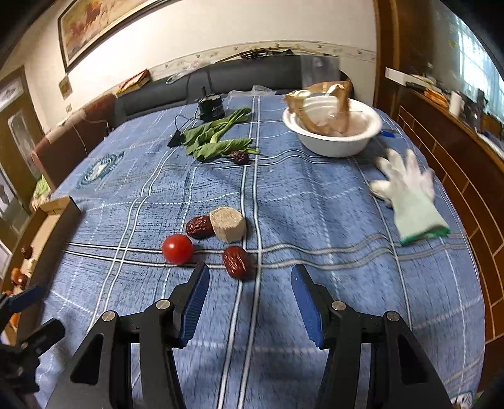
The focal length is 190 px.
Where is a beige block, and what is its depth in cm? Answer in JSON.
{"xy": [227, 224], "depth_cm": 17.1}
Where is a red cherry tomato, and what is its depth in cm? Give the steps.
Pixel: (177, 249)
Edge pixels: (177, 233), (177, 265)
Size in the image = 265 − 233 = 32 px
Actual size ≈ 2.8 cm
Depth = focal length × actual size ÷ size in the image = 190 × 2.8 ÷ 32 = 16.6 cm
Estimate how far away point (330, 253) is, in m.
0.160
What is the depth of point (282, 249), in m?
0.161
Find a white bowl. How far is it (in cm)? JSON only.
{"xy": [334, 148], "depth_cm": 22.1}
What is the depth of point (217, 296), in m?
0.148
